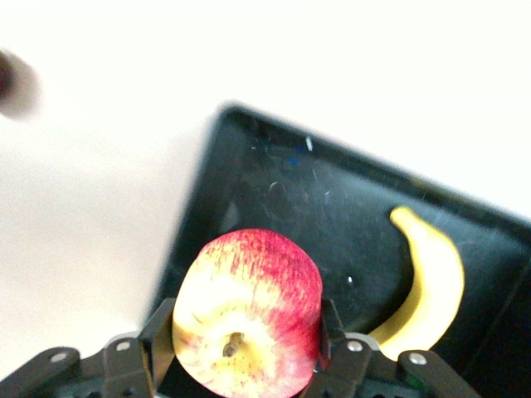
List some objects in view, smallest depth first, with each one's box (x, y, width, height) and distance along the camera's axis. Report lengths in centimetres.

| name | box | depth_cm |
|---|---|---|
| yellow banana | [370, 206, 95, 155] | 28.8 |
| black plastic tray | [153, 107, 378, 290] | 32.0 |

